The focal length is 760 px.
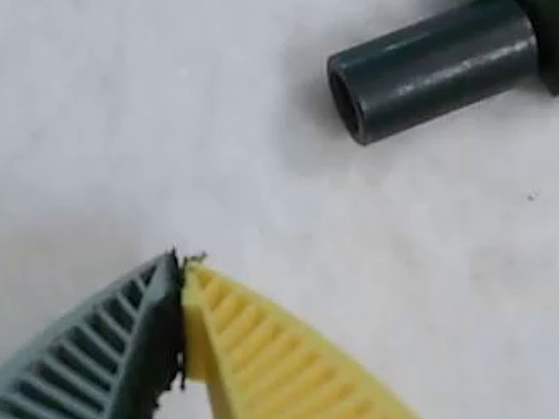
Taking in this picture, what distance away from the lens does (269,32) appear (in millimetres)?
162

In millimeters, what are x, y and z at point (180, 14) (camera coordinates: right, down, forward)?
(-22, -43, 163)

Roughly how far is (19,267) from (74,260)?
12mm

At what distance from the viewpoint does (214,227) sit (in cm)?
16.0

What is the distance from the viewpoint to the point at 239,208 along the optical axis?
0.161 metres

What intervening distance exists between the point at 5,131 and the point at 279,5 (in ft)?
0.214

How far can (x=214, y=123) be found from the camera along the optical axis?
0.160 m

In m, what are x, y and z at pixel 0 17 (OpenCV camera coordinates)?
(-0.062, -0.042, 0.162)

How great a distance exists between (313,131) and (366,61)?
0.78 inches

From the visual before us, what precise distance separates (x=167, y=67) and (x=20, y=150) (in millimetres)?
36

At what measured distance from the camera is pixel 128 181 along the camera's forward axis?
15.9 centimetres

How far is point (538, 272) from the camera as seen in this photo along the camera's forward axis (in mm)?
158

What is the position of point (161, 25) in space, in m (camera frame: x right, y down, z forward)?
(-0.026, -0.040, 0.162)

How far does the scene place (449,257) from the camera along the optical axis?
0.158 meters

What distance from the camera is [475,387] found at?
0.158 metres

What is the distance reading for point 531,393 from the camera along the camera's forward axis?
156 mm

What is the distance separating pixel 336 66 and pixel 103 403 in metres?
0.082

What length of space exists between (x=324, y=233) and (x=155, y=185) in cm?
3.8
